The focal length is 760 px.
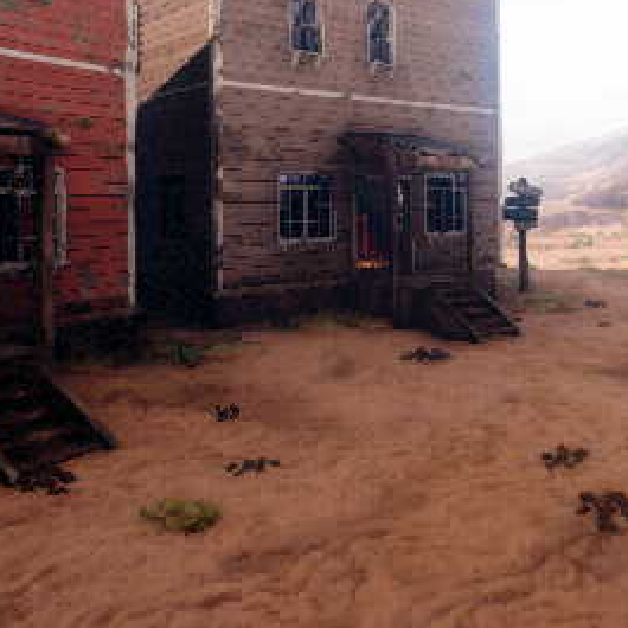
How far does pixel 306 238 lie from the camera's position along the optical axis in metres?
16.3

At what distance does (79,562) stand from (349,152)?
1163 centimetres

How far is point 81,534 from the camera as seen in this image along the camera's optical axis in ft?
23.4

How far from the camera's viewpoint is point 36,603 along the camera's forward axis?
605cm

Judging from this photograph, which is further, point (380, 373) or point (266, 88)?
point (266, 88)

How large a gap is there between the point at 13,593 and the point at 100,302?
307 inches

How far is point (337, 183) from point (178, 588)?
11.6 metres

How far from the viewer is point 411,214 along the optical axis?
1762 cm

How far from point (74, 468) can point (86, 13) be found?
7.64 m

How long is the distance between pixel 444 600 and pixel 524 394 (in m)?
5.53

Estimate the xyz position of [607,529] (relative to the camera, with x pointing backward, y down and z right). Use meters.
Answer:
(-6.20, 1.75, 2.42)

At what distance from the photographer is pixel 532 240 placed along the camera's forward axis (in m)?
46.7

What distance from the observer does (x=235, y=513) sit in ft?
23.9

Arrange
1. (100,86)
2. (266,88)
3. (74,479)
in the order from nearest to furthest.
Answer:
1. (74,479)
2. (100,86)
3. (266,88)

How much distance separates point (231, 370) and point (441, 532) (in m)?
6.07

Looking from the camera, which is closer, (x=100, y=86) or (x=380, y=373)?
(x=380, y=373)

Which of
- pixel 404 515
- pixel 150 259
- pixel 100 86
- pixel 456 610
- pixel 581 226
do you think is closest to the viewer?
pixel 456 610

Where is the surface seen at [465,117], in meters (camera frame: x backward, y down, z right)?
(-18.41, -5.00, 3.83)

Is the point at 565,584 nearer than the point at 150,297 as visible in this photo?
Yes

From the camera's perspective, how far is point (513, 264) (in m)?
29.7

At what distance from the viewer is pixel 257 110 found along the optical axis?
15.3m

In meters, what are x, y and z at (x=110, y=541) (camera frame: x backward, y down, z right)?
(-6.97, 1.76, -1.55)

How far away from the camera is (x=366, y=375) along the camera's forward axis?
39.6ft
